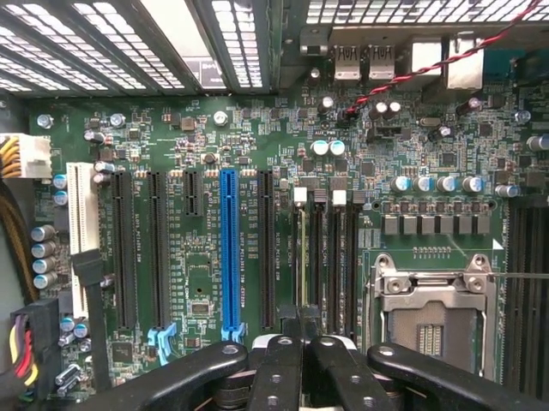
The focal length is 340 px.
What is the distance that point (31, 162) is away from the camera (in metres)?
0.180

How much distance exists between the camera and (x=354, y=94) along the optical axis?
0.630ft

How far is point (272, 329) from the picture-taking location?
0.201 metres

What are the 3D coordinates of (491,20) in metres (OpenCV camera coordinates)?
(0.100, -0.087, 0.153)

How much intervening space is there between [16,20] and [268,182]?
12.2 centimetres

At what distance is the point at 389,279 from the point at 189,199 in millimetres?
123

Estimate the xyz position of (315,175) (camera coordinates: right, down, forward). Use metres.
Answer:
(0.024, -0.020, 0.196)

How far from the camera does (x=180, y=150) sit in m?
0.196

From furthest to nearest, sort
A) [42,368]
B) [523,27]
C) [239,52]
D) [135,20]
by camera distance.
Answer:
[42,368]
[523,27]
[239,52]
[135,20]

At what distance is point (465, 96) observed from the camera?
17.7cm

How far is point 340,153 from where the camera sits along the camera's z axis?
18.7cm

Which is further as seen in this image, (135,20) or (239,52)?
(239,52)

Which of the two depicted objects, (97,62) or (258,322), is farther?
(258,322)

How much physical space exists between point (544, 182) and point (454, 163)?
0.052m

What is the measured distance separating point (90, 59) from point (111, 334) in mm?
155

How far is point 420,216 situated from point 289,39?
0.120 metres

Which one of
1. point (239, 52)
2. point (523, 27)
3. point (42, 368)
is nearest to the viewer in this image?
point (239, 52)

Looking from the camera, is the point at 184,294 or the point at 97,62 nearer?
the point at 97,62

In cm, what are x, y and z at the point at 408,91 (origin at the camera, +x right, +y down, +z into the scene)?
(7.7, -6.8, 19.2)

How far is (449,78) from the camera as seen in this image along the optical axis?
0.163m

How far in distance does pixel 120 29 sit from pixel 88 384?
20.3 cm

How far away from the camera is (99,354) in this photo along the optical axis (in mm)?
197

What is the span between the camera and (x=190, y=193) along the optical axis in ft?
0.619
